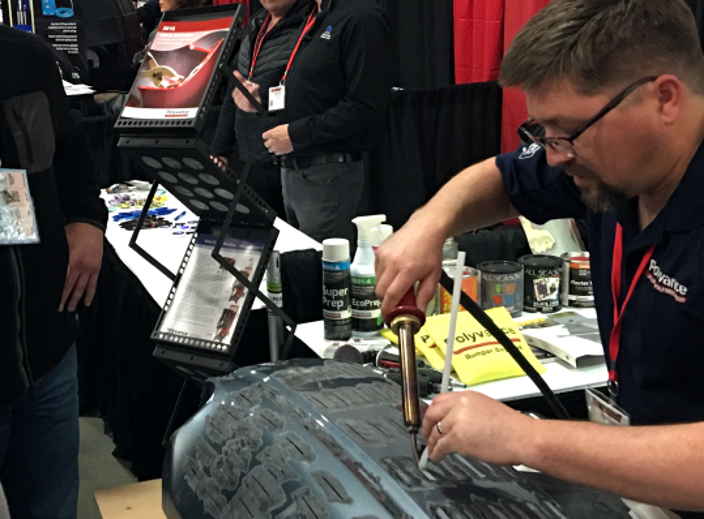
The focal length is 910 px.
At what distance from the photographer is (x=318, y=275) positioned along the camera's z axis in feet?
8.25

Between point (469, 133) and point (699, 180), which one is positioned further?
point (469, 133)

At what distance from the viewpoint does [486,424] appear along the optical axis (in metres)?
1.17

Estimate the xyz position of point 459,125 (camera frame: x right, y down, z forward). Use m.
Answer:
(0.54, -0.69, 4.70)

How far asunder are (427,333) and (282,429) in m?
0.81

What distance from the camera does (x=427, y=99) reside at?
15.2ft

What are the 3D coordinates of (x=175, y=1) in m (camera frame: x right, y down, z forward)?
(-1.01, -1.48, 5.10)

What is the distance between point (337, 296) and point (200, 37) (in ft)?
2.35

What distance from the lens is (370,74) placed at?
332 cm

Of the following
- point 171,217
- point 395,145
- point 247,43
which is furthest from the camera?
point 395,145

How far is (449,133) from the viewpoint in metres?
4.70

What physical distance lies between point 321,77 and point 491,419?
2.40 metres

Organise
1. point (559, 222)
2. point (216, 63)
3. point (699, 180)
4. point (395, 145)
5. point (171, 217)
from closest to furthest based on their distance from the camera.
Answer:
point (699, 180) → point (216, 63) → point (559, 222) → point (171, 217) → point (395, 145)

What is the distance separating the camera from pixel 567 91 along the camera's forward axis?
52.1 inches

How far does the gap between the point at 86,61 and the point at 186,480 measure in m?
5.25

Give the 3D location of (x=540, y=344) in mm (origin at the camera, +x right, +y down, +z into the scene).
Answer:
(422, 193, 2102)

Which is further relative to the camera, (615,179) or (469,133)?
(469,133)

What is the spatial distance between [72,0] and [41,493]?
5.05 meters

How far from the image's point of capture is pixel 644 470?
1.17 metres

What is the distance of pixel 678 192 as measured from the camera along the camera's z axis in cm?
132

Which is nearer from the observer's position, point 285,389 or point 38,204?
point 285,389

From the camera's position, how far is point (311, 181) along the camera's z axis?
3475 millimetres

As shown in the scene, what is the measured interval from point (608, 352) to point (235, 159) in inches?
80.8
